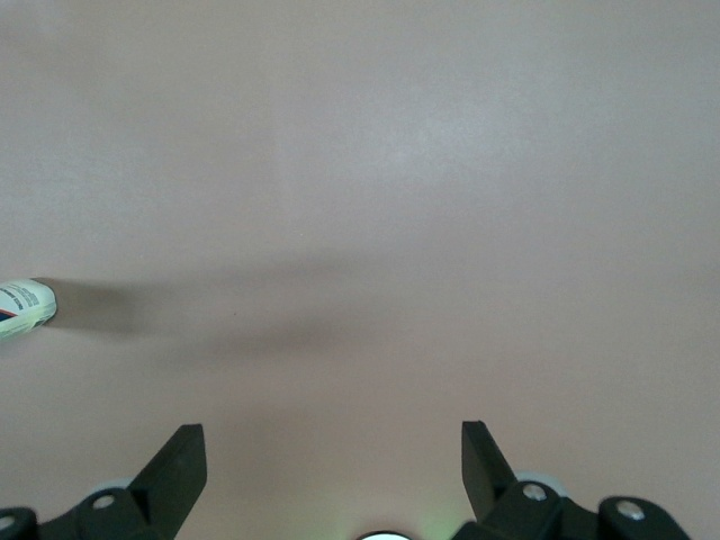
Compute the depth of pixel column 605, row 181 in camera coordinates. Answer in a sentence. The scene depth at pixel column 605, row 181 is 60.1 cm.
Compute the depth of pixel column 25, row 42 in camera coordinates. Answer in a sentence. The scene depth at pixel column 25, row 42 is 57.0 cm.
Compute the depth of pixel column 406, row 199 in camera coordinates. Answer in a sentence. The scene depth at pixel column 406, row 199 is 60.6 cm.
